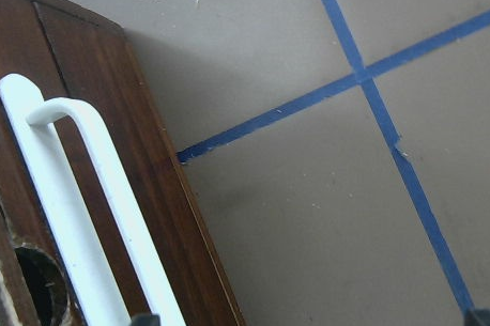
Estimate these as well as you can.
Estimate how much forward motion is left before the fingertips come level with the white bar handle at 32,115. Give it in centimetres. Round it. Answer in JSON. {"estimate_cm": 8}
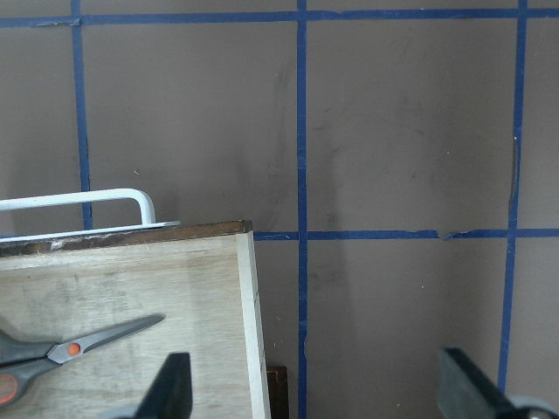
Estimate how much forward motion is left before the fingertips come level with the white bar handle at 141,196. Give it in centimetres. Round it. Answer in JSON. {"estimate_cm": 16}
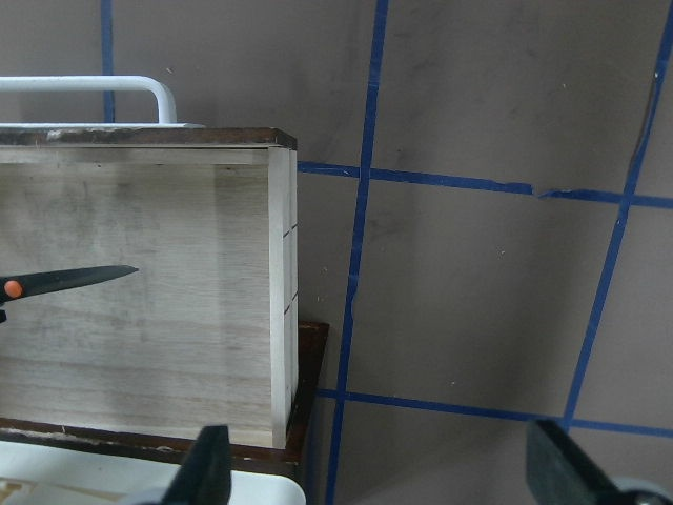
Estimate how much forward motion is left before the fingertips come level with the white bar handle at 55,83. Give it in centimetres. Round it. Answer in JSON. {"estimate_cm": 17}
